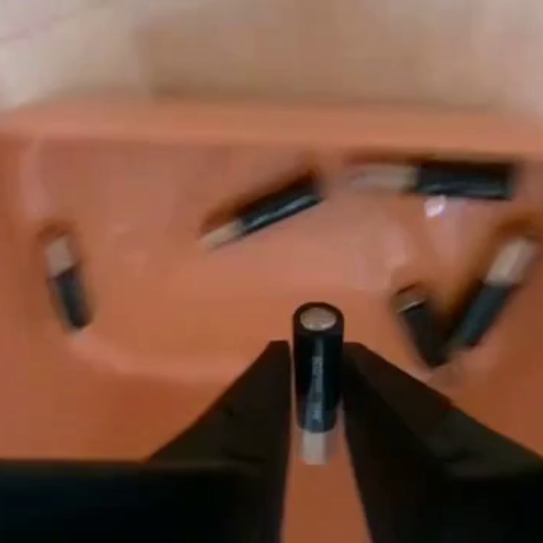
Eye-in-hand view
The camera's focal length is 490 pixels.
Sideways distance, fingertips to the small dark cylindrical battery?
Left by 2 millimeters
